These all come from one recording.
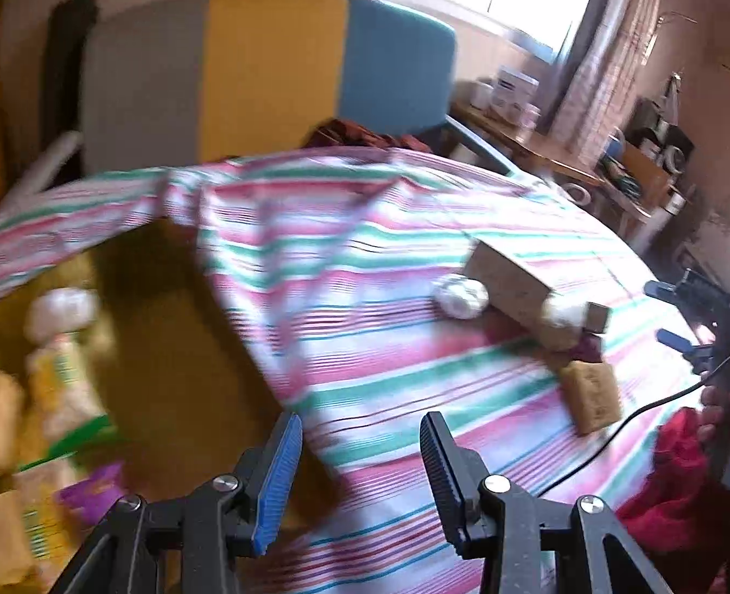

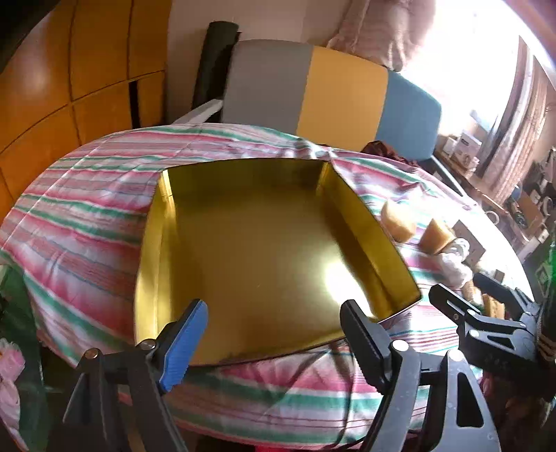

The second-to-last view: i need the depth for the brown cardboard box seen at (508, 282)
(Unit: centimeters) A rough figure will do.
33 cm.

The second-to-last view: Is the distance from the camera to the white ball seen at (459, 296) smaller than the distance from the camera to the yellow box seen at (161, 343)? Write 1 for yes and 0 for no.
0

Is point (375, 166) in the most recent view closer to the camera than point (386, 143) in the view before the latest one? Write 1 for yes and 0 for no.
1

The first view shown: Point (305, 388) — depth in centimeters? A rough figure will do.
23 cm.

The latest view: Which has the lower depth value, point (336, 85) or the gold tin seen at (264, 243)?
The gold tin seen at (264, 243).

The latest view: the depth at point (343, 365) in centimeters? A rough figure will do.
18 cm.

